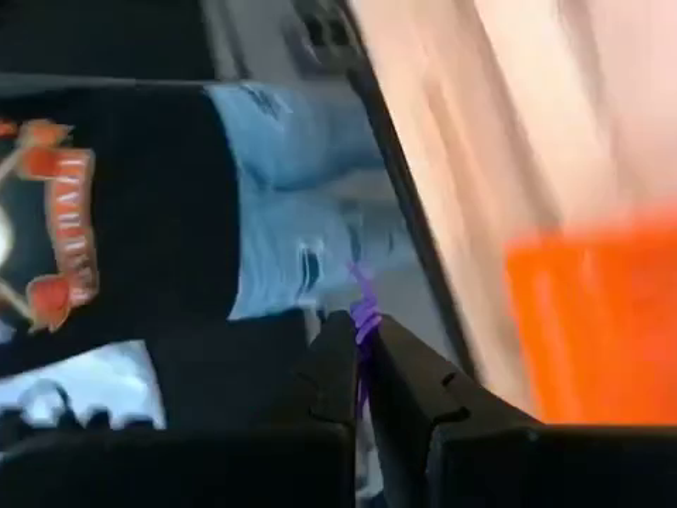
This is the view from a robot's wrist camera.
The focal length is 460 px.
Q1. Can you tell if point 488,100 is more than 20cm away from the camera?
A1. yes

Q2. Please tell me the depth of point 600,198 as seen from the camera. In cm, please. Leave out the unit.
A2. 24.4

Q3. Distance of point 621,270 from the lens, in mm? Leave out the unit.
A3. 240

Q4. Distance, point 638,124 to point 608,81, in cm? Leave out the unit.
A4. 2.7

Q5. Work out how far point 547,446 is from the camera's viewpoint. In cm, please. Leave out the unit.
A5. 3.5

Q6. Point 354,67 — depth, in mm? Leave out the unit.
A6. 356

